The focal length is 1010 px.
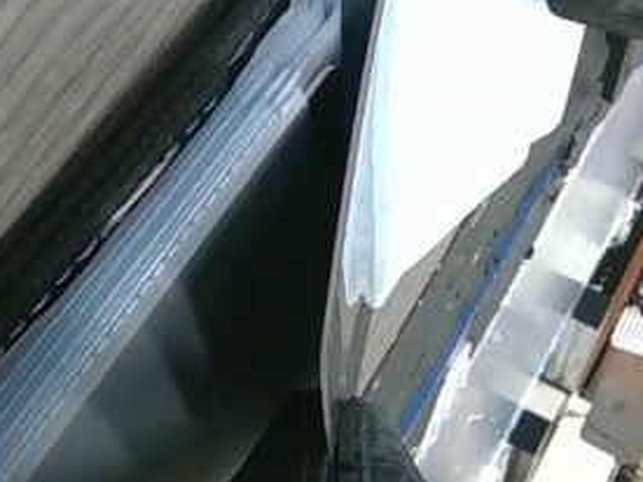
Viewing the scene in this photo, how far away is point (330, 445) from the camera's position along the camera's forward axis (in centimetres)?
11.7

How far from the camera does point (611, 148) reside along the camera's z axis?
467mm

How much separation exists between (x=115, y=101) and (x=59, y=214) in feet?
0.037

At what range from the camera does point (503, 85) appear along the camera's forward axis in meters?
0.183

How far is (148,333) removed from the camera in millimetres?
95

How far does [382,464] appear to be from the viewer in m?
0.107

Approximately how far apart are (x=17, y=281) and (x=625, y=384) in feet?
8.302

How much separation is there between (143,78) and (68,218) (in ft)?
0.048

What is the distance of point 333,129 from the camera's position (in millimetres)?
118

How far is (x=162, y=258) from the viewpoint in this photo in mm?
92

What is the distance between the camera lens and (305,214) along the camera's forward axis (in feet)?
0.394

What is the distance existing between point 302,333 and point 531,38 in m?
0.080

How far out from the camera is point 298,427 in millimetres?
121

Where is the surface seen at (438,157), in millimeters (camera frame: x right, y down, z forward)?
(20, -14, 174)

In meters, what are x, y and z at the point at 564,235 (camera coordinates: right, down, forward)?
(0.113, -0.002, 0.468)

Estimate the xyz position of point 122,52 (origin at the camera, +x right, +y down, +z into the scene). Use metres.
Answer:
(-0.017, -0.016, 0.090)

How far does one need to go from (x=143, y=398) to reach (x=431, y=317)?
18.1cm
